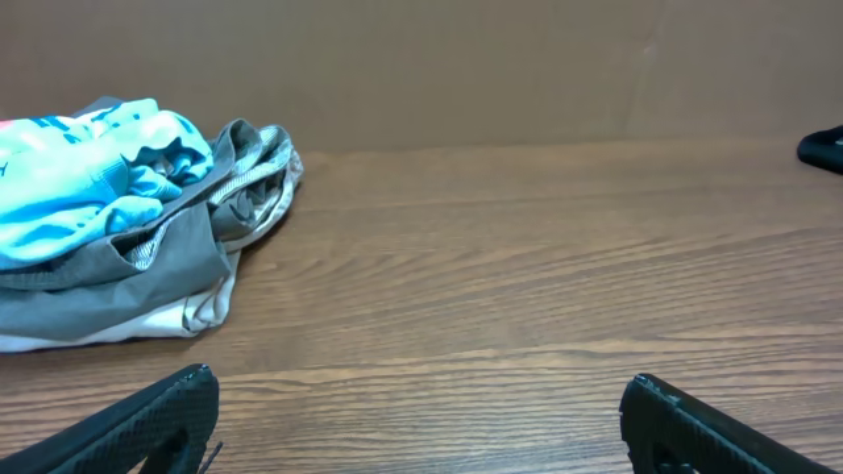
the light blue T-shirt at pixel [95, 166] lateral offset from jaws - 9 in left
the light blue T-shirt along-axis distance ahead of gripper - 8 in
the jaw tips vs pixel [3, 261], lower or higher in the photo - lower
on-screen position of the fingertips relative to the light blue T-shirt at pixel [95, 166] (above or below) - below
